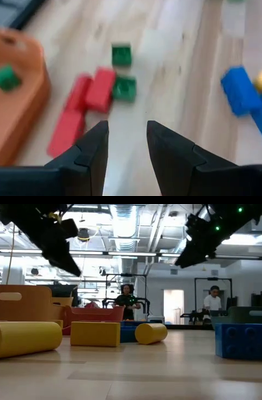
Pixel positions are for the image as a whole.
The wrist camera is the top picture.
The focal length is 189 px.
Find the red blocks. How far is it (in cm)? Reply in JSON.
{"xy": [97, 91], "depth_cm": 26.3}
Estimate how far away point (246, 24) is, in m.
0.355
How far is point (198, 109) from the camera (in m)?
0.277
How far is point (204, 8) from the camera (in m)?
0.381
